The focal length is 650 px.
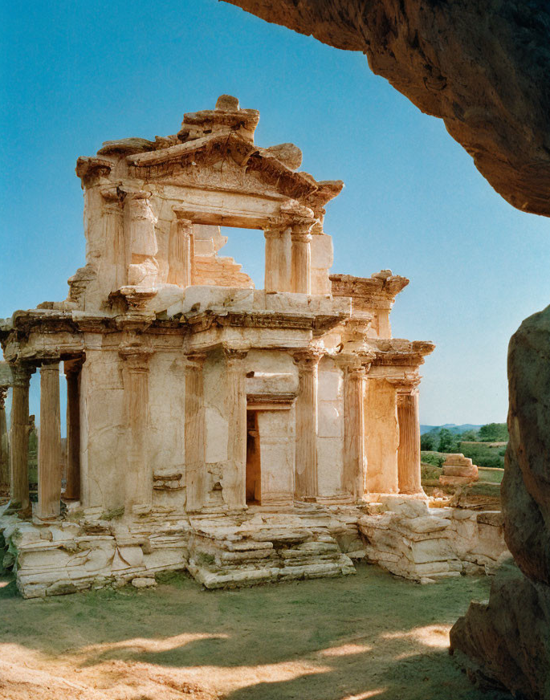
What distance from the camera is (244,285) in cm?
1632

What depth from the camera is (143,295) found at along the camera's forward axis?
11.8 meters

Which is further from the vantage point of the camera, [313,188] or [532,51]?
[313,188]

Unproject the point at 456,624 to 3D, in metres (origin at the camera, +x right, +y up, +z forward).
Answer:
(1.73, -2.62, 6.20)

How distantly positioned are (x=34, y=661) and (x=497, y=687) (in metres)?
4.60

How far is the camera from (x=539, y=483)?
425 centimetres

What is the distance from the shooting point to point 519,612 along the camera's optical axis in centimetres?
495

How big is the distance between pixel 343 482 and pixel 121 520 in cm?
486

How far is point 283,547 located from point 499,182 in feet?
25.1

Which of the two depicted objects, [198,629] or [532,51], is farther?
[198,629]

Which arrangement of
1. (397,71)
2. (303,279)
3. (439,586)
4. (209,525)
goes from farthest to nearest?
(303,279) → (209,525) → (439,586) → (397,71)

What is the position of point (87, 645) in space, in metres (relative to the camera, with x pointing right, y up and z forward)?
(-2.11, -3.32, 7.29)

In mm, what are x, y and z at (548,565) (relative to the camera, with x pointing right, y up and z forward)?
(1835, -1445, 4356)

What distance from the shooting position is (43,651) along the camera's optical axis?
23.2 feet

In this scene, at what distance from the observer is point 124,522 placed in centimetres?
1168

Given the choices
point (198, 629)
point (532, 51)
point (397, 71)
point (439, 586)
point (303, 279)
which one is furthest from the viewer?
point (303, 279)

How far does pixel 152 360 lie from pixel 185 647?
6349 millimetres

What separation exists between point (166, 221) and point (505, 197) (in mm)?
9530

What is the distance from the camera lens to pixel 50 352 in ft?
39.5

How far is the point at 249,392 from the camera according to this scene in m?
12.5

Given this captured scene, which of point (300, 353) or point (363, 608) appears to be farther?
point (300, 353)

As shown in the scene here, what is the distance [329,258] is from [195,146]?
3.93 meters

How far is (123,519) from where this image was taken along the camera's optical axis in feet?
38.9
